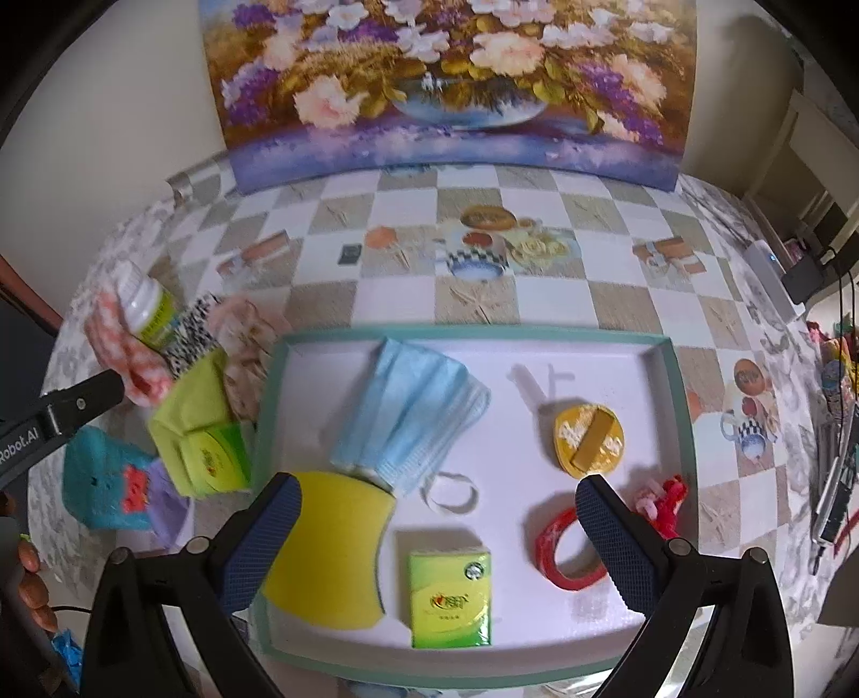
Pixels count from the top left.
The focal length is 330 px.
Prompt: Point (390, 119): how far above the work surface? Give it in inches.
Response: approx. 2 inches

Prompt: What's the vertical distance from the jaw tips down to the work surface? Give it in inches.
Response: approx. 3 inches

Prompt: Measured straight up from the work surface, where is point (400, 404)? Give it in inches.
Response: approx. 1 inch

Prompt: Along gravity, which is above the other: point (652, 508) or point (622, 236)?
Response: point (652, 508)

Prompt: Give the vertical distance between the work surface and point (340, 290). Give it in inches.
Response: approx. 0 inches

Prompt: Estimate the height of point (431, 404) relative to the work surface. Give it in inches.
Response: approx. 1 inch

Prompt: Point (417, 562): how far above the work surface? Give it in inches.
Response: approx. 1 inch

